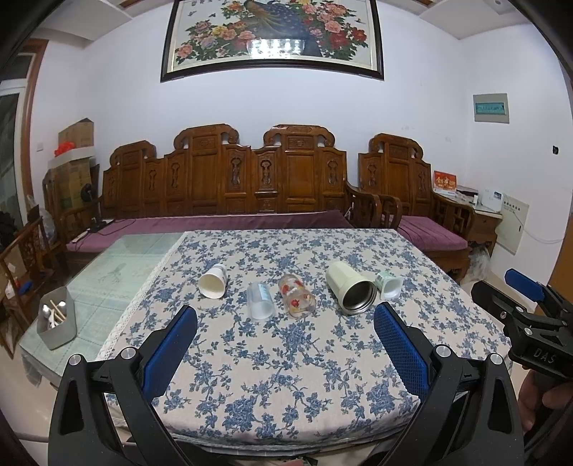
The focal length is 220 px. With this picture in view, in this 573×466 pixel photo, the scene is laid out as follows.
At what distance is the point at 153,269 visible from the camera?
0.630 metres

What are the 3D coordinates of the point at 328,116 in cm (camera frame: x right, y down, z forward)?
(31.4, -95.0, 143.2)

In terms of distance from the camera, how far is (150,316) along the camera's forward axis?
43.6cm

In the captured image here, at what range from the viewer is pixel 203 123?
140.8 centimetres

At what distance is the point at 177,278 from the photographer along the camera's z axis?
596mm

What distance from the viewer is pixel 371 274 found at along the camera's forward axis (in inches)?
25.02

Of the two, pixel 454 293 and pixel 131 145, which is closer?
pixel 454 293

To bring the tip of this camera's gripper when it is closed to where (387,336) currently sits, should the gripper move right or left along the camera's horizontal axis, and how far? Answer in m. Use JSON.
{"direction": "right", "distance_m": 0.051}

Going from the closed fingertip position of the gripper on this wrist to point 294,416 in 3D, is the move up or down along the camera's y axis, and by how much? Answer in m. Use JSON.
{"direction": "down", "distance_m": 0.229}

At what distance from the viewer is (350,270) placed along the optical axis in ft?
1.669

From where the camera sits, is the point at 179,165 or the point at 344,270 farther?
the point at 179,165

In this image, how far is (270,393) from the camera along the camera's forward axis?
29.9 cm

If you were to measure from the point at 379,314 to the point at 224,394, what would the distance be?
319 mm

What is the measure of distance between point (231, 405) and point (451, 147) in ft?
7.676

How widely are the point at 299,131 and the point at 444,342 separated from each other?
1.530 m

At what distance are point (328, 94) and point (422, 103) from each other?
0.881 meters

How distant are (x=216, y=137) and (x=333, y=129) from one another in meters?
0.872

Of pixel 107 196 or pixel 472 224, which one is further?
pixel 107 196

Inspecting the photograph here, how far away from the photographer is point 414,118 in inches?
55.70

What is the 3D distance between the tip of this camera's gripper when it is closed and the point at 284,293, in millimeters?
364

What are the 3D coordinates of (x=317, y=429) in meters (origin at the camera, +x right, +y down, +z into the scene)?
(0.047, 0.275, 0.238)

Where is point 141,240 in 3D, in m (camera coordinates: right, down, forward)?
(-0.656, -0.014, 0.843)

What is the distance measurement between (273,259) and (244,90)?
1361mm

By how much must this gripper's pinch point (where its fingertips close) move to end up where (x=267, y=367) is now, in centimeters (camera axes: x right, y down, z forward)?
(-3.4, 18.7, 21.9)

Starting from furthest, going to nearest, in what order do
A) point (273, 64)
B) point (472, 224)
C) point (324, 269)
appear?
point (273, 64) > point (472, 224) > point (324, 269)

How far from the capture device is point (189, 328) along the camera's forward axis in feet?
0.339

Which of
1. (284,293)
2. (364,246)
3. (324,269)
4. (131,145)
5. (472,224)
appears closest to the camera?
(284,293)
